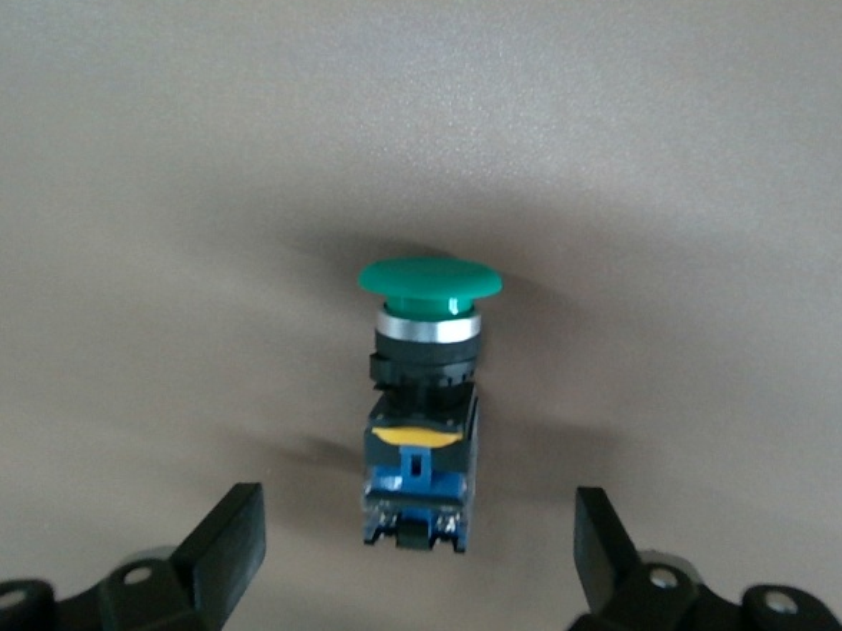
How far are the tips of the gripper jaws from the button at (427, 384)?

About 4.0 centimetres.

